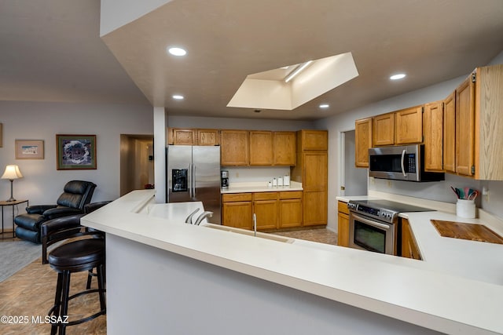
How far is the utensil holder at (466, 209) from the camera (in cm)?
235.5
